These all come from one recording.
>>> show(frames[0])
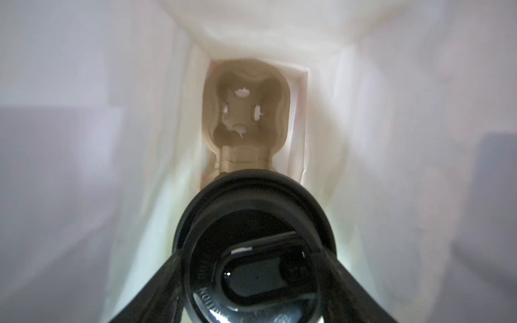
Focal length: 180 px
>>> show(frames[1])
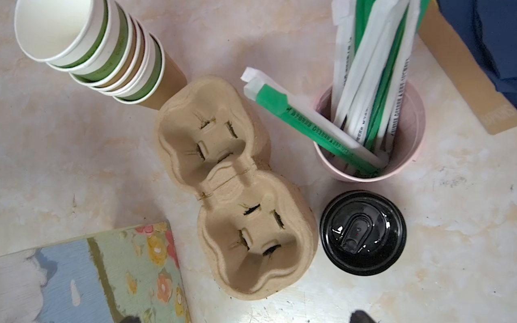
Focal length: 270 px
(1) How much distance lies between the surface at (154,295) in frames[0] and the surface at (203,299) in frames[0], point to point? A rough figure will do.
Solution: ~23 mm
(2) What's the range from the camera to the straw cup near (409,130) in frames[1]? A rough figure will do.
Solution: ~274 mm
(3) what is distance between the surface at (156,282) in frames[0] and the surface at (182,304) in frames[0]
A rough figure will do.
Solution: ~17 mm
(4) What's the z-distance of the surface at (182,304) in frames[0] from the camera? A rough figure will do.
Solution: ~69 mm
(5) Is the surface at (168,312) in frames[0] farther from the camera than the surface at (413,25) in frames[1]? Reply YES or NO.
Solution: NO
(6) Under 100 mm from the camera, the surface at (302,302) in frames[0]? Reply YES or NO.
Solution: YES
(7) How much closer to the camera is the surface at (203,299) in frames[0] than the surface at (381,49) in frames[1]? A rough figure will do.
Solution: 135 mm
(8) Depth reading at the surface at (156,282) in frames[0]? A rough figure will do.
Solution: ~60 mm
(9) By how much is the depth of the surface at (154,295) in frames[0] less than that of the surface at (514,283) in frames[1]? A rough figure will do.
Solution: 246 mm
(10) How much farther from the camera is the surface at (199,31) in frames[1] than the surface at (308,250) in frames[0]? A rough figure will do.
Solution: 356 mm
